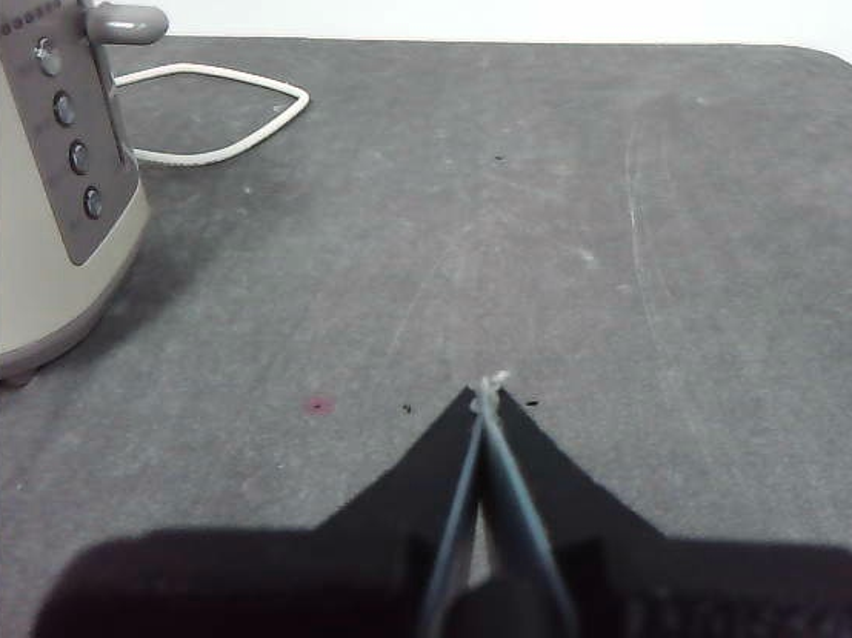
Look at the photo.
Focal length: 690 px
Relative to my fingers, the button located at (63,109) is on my left.
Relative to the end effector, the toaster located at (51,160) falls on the left.
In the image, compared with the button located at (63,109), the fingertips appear lower.
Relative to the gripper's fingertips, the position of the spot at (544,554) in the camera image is lower.
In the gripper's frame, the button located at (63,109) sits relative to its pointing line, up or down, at 3 centimetres up.
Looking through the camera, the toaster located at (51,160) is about 27 centimetres away.
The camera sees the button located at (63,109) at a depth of 27 centimetres.
